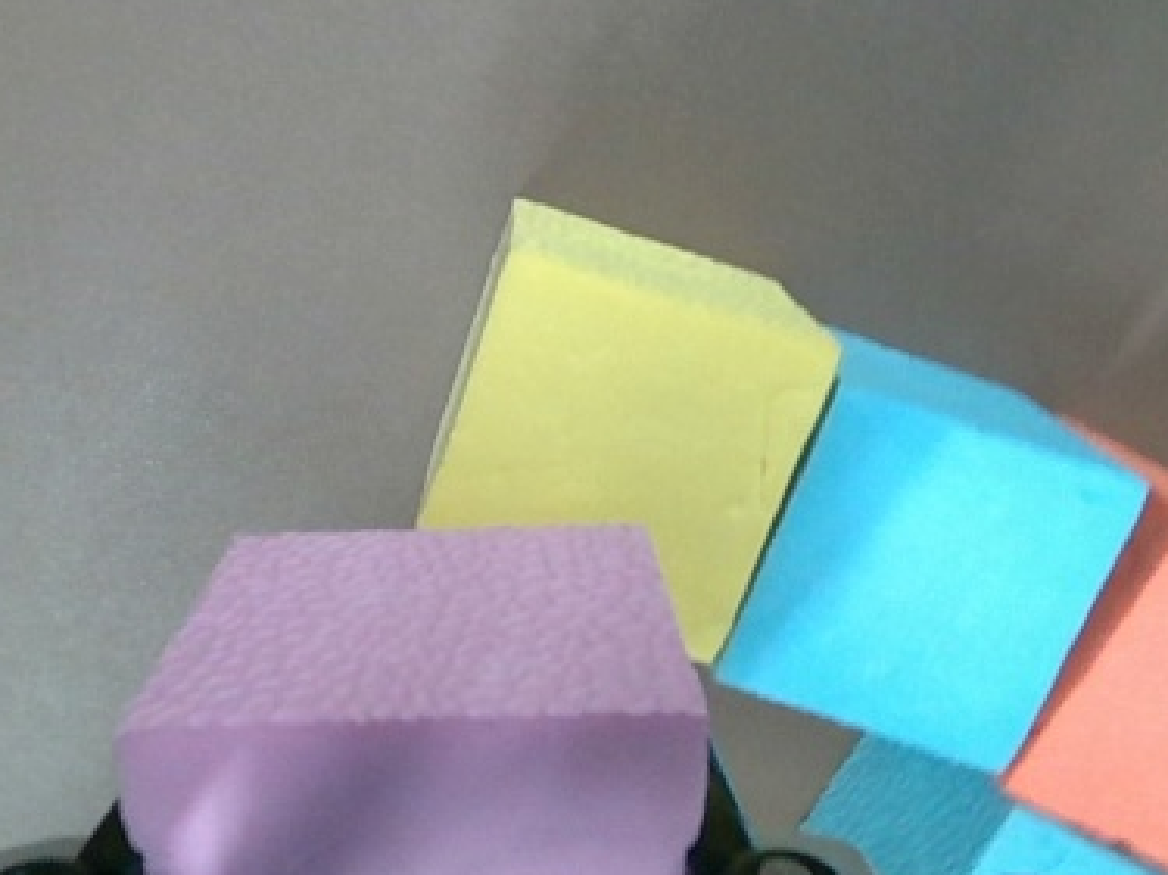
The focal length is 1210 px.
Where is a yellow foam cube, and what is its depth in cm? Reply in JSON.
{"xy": [630, 412], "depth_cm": 20.2}
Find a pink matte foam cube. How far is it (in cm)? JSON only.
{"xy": [418, 767], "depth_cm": 11.3}
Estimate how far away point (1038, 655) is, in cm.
21.3
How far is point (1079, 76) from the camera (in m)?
0.252
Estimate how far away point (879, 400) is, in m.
0.203
